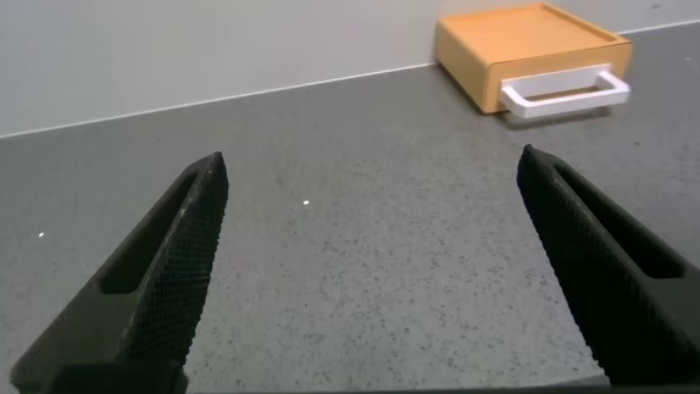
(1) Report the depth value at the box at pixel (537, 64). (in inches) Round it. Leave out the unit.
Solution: 20
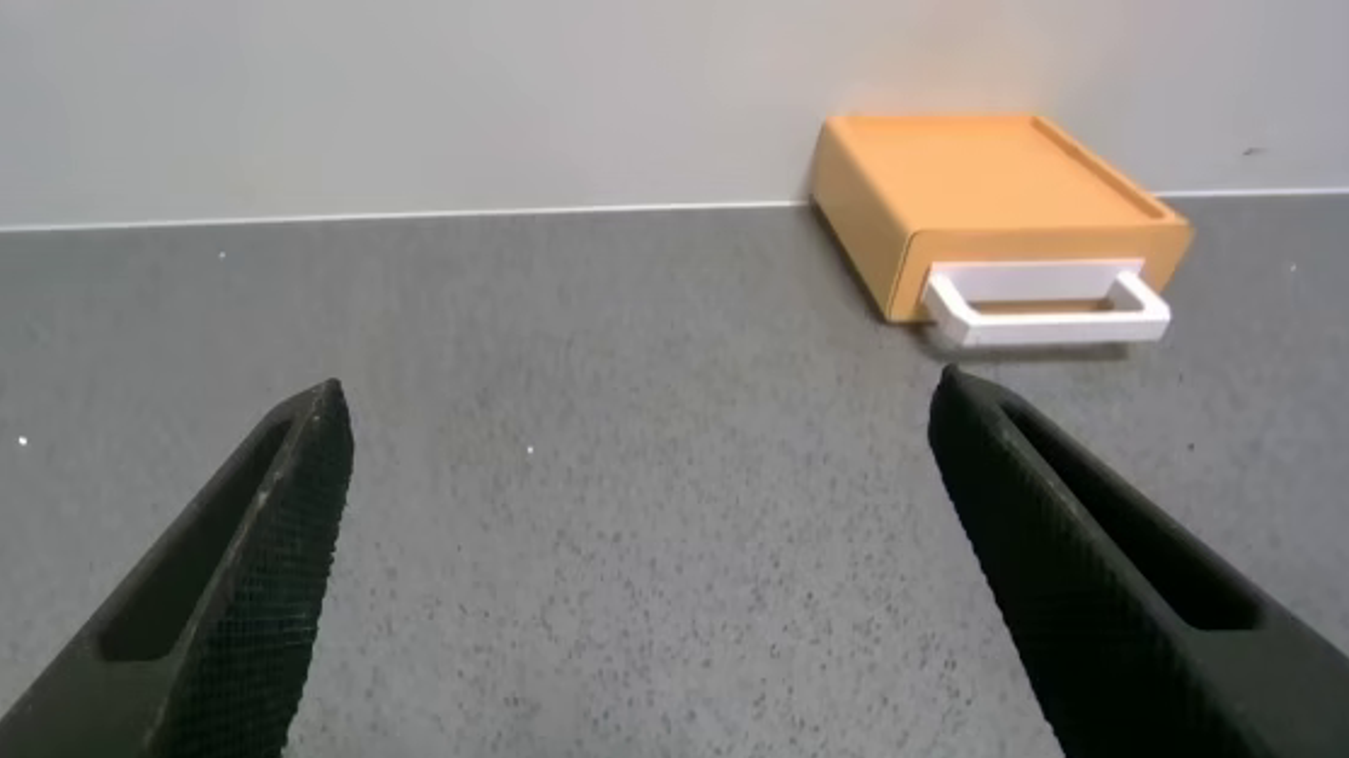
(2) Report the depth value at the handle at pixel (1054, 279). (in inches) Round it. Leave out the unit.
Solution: 21
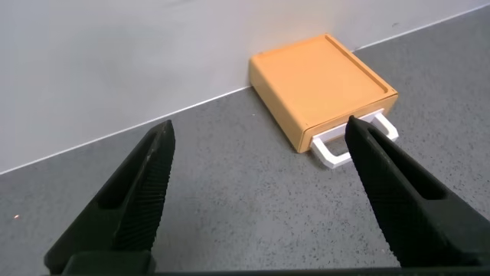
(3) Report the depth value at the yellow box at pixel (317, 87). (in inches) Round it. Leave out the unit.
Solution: 18
